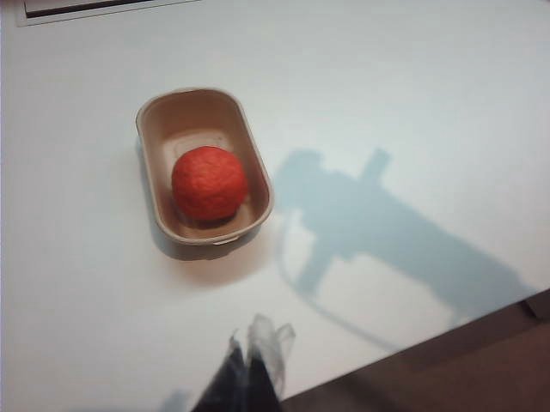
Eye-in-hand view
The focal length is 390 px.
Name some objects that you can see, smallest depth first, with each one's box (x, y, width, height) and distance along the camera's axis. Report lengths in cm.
1. red ball: [172, 146, 76, 74], 36.4 cm
2. brown plastic container: [137, 88, 136, 157], 45.3 cm

